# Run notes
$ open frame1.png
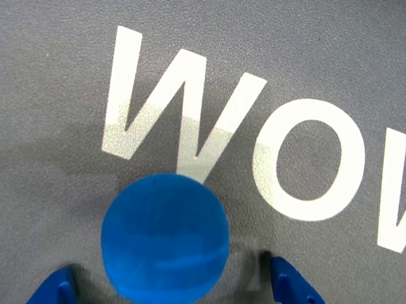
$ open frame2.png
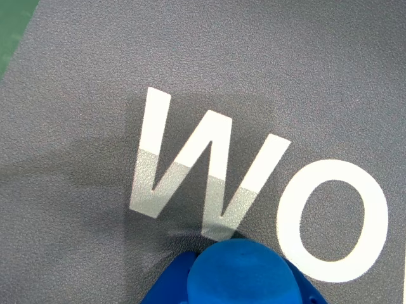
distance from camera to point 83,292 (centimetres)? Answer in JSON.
{"answer_cm": 7.4}

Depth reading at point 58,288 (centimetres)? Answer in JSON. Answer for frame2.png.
{"answer_cm": 7.3}

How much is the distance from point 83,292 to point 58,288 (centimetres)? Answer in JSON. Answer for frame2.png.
{"answer_cm": 0.8}

